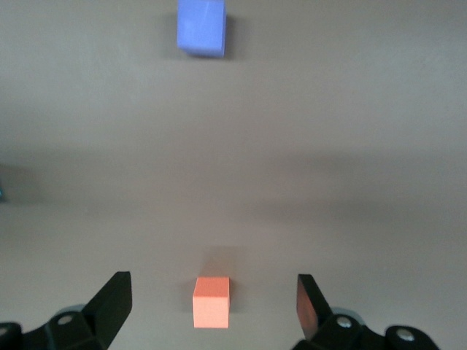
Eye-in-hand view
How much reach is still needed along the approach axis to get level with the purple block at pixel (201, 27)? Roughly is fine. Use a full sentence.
The fingertips would draw even with the purple block at pixel (201, 27) after a forward move of 23 cm.

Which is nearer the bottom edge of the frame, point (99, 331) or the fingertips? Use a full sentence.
Point (99, 331) is closer to the bottom edge than the fingertips.

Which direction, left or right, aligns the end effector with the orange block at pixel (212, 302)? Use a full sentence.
To center on the orange block at pixel (212, 302), the arm must translate left.

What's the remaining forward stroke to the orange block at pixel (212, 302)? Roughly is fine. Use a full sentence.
The remaining forward travel before the fingers are even with the orange block at pixel (212, 302) is 30 cm.

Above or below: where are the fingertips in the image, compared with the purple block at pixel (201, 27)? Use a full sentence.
In the image, the fingertips are below the purple block at pixel (201, 27).

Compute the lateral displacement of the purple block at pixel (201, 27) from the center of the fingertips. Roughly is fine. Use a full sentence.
The side-to-side move that centers the gripper on the purple block at pixel (201, 27) is 3 cm left.

